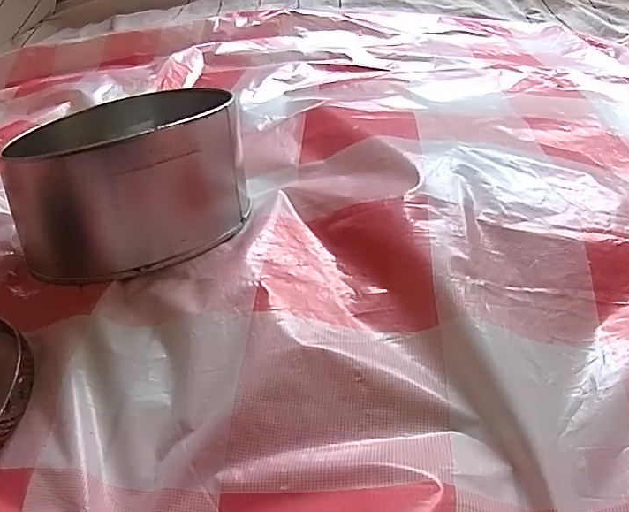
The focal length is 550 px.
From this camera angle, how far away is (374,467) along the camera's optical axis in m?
0.118

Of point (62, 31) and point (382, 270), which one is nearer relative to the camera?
point (382, 270)

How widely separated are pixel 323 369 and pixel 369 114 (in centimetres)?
17.4

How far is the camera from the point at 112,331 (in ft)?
0.532

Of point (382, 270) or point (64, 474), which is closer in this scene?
point (64, 474)

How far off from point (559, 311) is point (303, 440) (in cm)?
8.6

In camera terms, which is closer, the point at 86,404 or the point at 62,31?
the point at 86,404

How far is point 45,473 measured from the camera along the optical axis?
12.0cm

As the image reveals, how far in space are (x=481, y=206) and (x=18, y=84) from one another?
0.500m

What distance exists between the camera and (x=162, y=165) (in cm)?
17.6

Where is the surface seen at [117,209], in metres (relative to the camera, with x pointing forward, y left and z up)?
(0.175, 0.065, 0.018)

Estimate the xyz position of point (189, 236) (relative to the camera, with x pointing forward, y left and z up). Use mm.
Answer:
(192, 44, 8)

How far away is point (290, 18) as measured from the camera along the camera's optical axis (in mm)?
508

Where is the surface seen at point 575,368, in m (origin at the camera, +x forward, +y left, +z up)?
(0.134, -0.071, -0.028)

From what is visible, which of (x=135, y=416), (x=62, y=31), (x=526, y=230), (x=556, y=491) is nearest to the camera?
(x=556, y=491)

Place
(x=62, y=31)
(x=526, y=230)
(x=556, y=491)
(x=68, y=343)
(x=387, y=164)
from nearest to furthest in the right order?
(x=556, y=491)
(x=68, y=343)
(x=526, y=230)
(x=387, y=164)
(x=62, y=31)

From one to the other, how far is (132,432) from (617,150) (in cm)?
24.9

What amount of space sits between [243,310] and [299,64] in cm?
26.7

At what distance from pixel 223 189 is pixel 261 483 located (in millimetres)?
115

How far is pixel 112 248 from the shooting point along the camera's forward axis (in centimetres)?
18.0

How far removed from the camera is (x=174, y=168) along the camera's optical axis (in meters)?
0.179

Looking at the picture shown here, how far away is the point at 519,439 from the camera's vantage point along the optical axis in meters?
0.118

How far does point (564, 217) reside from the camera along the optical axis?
18.9 cm
